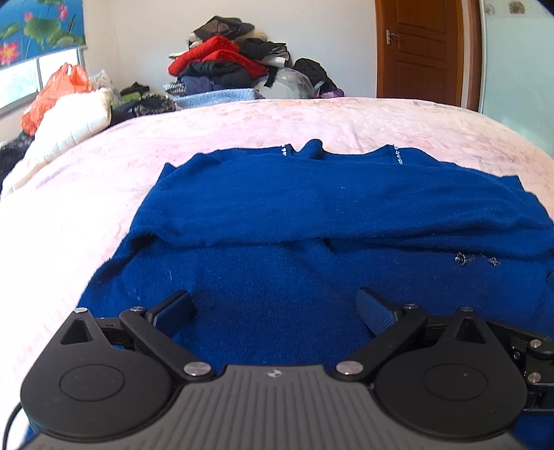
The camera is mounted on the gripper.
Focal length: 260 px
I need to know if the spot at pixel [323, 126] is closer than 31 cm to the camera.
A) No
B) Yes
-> A
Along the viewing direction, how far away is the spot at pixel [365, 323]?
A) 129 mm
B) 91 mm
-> A
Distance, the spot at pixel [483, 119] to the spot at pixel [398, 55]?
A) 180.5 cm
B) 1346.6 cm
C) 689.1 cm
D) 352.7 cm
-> A
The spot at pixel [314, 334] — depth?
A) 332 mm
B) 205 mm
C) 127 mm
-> C
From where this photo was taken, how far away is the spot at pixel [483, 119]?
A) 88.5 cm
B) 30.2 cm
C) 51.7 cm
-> C
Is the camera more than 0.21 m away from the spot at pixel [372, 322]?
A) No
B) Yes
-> A
